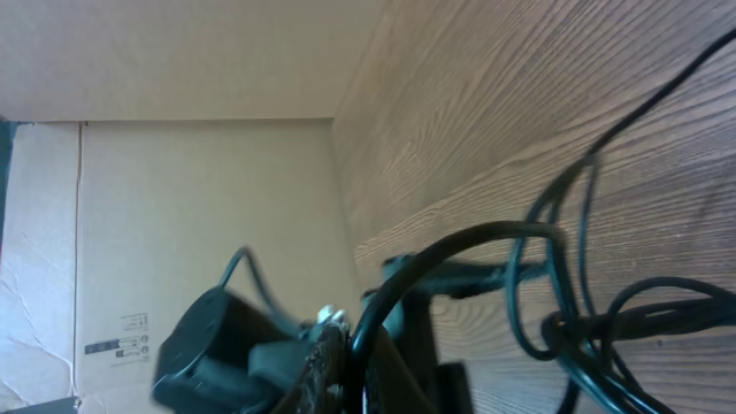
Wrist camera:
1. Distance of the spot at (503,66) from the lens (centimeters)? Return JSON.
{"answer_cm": 41.5}
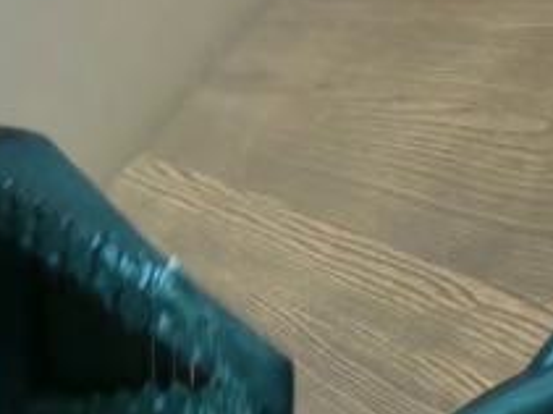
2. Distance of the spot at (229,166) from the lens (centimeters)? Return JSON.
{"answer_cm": 77.5}
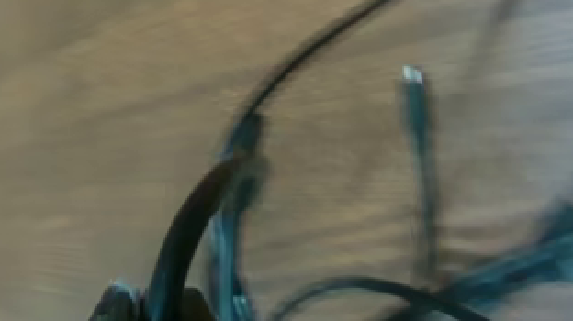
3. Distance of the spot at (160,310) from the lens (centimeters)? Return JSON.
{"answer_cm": 8.1}
